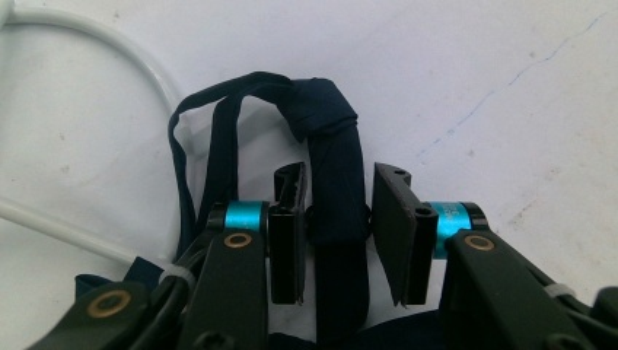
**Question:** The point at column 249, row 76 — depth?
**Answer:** The point at column 249, row 76 has a depth from the camera of 9.1 centimetres.

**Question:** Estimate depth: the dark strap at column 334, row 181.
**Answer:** The distance from the camera to the dark strap at column 334, row 181 is 8.8 centimetres.

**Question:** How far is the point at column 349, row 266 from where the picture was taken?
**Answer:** The picture puts the point at column 349, row 266 at a depth of 9.0 centimetres.

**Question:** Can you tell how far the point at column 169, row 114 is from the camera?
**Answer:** The distance from the camera to the point at column 169, row 114 is 11.7 centimetres.

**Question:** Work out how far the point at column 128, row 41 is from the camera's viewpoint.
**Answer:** The range from the camera to the point at column 128, row 41 is 12.0 centimetres.

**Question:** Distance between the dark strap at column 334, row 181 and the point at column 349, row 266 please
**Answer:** The straight-line distance between the dark strap at column 334, row 181 and the point at column 349, row 266 is 2.4 centimetres.

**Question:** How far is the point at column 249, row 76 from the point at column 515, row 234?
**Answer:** The actual distance between the point at column 249, row 76 and the point at column 515, row 234 is close to 10.6 centimetres.

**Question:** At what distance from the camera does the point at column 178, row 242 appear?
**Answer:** Measured from the camera, the point at column 178, row 242 is 10.9 centimetres away.

